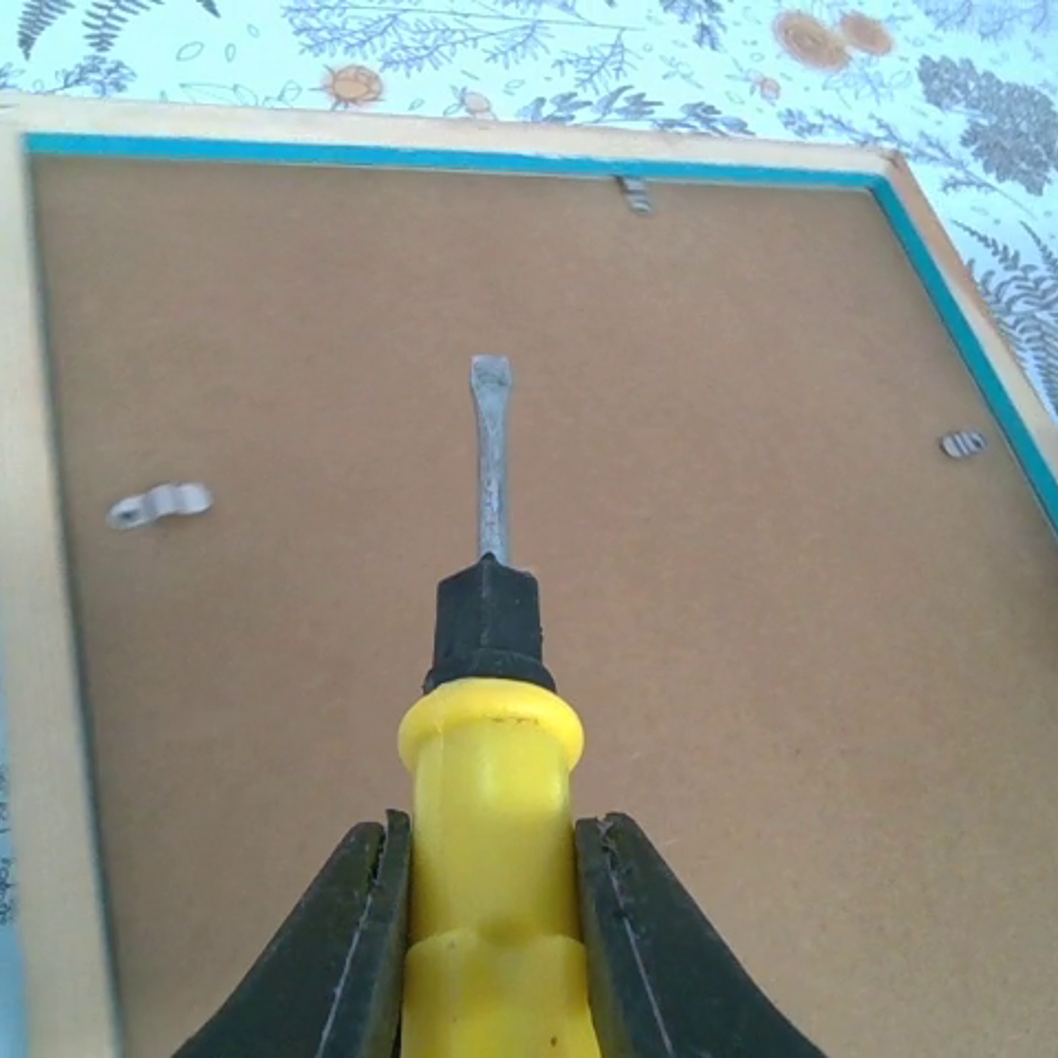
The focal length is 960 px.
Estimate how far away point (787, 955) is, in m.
0.231
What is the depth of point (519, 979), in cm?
6.1
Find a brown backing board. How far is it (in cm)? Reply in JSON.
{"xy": [876, 743], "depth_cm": 26.5}
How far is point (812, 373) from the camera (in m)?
0.323
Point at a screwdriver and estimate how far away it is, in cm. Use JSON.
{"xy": [492, 739], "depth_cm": 9.2}
